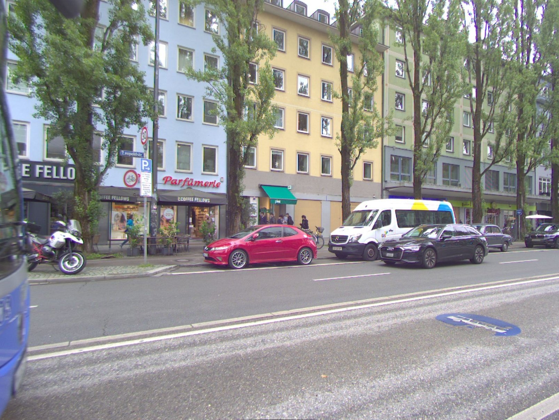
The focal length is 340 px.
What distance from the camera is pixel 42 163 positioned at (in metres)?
17.9

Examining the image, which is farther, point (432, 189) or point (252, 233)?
point (432, 189)

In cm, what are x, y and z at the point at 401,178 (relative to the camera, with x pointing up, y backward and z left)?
(256, -2904, -1034)

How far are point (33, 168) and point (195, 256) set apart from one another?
435 inches

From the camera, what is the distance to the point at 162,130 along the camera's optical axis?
21.1 metres

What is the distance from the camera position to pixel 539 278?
26.5 feet

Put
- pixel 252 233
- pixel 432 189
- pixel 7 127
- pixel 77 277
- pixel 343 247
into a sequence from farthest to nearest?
pixel 432 189 > pixel 7 127 > pixel 343 247 > pixel 252 233 > pixel 77 277

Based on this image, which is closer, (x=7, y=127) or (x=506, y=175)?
(x=7, y=127)

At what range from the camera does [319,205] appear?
88.0 ft

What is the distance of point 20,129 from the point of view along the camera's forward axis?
17.7 meters

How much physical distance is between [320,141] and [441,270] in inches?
717

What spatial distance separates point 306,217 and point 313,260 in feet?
36.9

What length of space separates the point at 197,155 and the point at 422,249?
15289 millimetres

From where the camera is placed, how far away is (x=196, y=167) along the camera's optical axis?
72.7 ft

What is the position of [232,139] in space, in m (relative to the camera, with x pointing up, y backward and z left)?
(3.33, -16.98, 2.33)

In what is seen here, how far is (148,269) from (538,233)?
24.2 m

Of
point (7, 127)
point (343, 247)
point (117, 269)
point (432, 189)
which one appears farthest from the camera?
point (432, 189)

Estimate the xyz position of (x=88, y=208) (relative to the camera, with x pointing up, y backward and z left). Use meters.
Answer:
(0.04, -13.57, 7.50)

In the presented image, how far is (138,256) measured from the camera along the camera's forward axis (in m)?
13.3

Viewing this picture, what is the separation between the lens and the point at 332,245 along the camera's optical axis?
14334 millimetres

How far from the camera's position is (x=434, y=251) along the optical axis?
11686 millimetres

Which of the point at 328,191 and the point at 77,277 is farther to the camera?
the point at 328,191

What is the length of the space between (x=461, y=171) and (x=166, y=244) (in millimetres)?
32301
